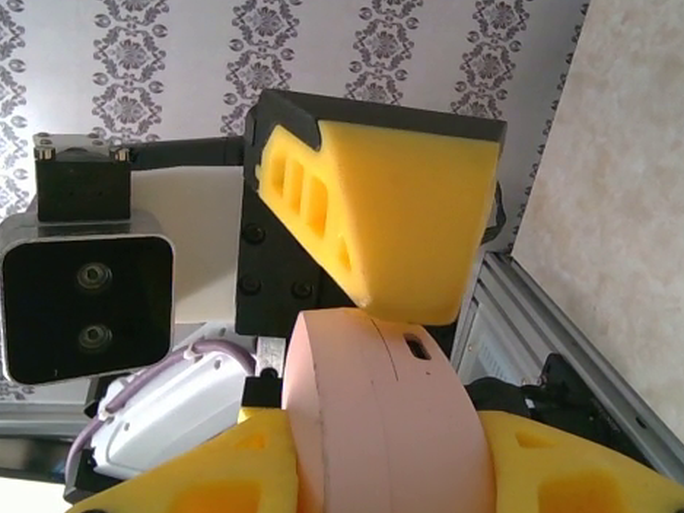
The camera sees the case at column 377, row 384 at a depth of 8.3 centimeters.
The case at column 377, row 384 and pixel column 588, row 464 are 3.0 centimeters apart.
Pixel column 350, row 86 has a depth from the camera of 66.9 centimeters.
